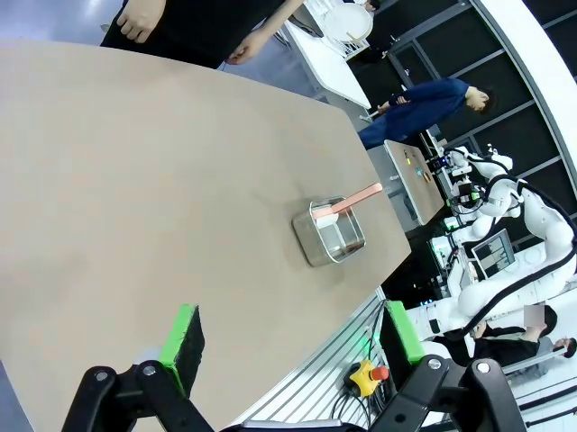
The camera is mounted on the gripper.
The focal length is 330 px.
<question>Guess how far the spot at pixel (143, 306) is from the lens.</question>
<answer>Roughly 13.6 in</answer>
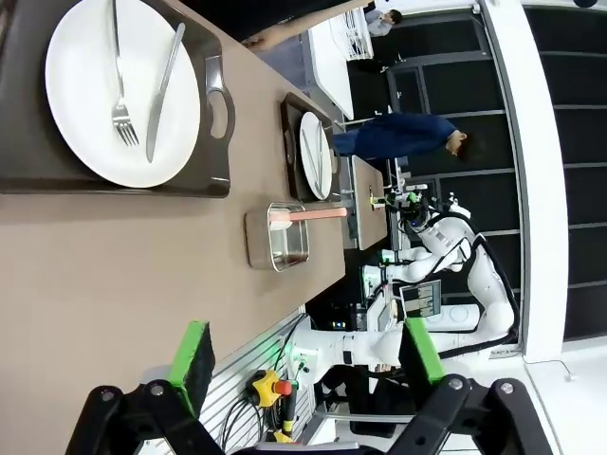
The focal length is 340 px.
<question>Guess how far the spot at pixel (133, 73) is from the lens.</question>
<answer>Roughly 14.2 in</answer>
